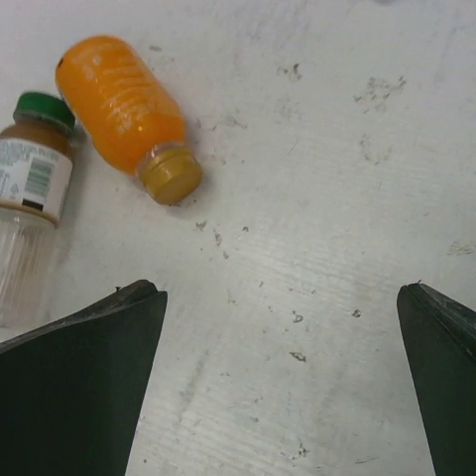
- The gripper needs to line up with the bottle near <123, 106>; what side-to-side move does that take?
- 10.3 cm left
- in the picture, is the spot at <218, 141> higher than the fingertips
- yes
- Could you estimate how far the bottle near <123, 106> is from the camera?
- 27.6 cm
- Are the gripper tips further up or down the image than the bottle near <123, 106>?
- down
